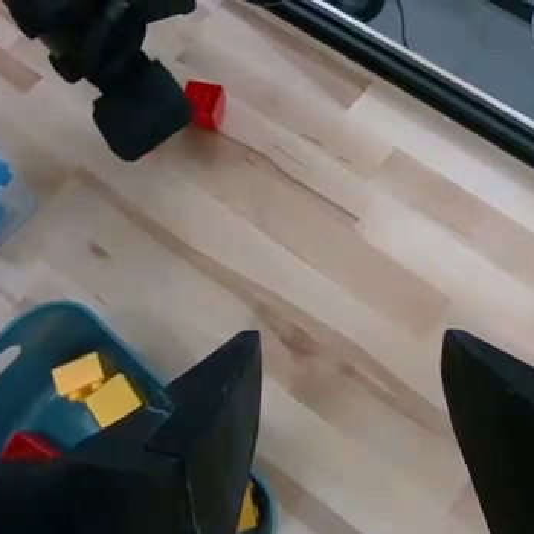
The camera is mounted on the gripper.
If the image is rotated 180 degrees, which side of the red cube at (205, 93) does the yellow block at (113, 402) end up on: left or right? Right
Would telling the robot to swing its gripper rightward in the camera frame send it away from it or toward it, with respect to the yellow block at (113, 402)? Away from it
